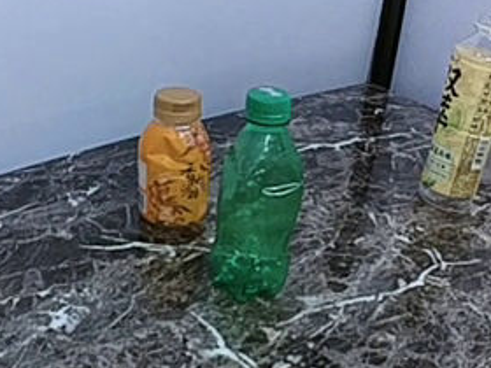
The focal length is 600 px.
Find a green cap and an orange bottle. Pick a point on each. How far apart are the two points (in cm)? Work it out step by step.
Green cap: pixel (269, 104), depth ≈ 37.8 cm
Orange bottle: pixel (174, 148), depth ≈ 49.3 cm
Gap across the image ≈ 6.9 cm
Depth gap = 49.3 − 37.8 = 11.5 cm
Distance = √(gap across the image² + depth gap²) = √(6.9² + 11.5²) = 13.4 cm
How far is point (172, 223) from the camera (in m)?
0.527
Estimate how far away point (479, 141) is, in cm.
56.0
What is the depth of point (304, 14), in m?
0.845
